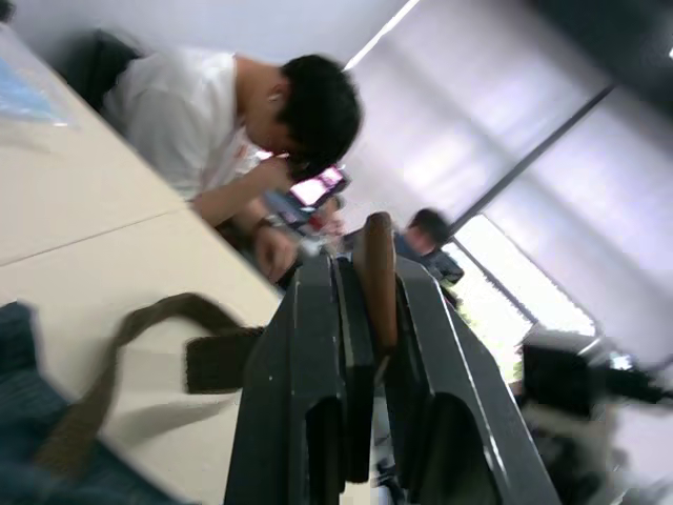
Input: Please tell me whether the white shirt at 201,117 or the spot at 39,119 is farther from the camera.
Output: white shirt at 201,117
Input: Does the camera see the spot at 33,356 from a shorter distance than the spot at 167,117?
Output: yes
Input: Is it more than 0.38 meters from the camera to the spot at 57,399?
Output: no
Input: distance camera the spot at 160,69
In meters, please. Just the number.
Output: 0.787
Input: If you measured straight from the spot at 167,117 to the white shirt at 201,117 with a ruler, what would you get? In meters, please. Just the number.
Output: 0.062
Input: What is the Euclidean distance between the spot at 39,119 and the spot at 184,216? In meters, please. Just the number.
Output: 0.214
